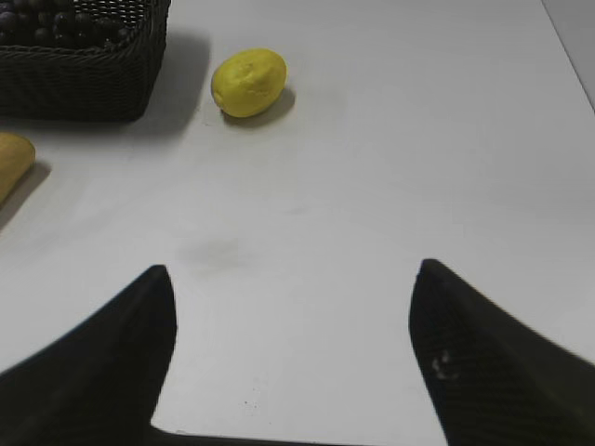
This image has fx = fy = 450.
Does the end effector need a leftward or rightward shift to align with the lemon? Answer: left
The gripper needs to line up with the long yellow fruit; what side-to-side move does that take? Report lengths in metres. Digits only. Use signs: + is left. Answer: +0.234
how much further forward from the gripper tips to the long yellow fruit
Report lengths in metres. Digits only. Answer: 0.273
